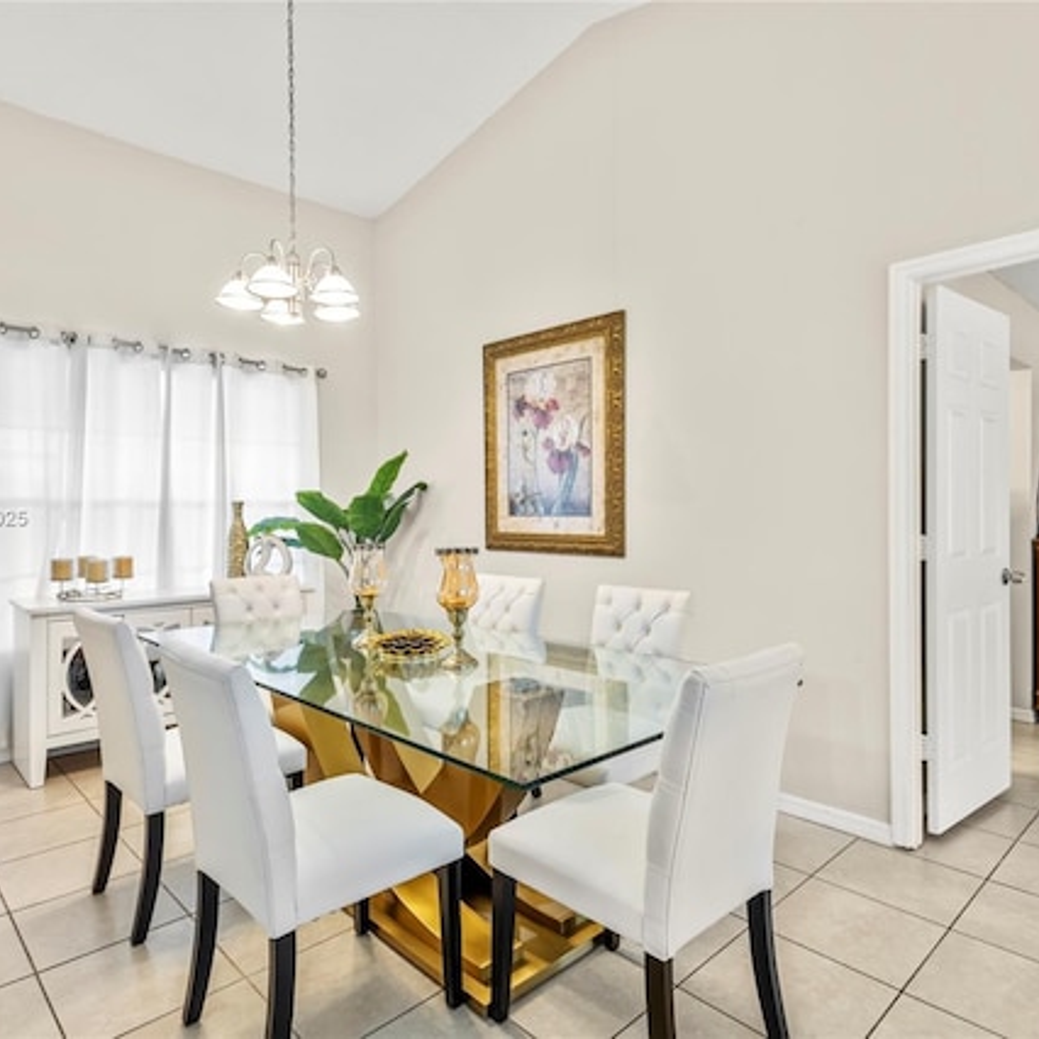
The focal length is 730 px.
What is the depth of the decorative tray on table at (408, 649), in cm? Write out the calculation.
Opposite edges: (364, 651), (452, 651)
Real size ≈ 31.6 cm
Apparent size = 452 - 364 = 88 px
Depth = focal length * real size / apparent size = 730 * 31.6 / 88 = 262.1 cm
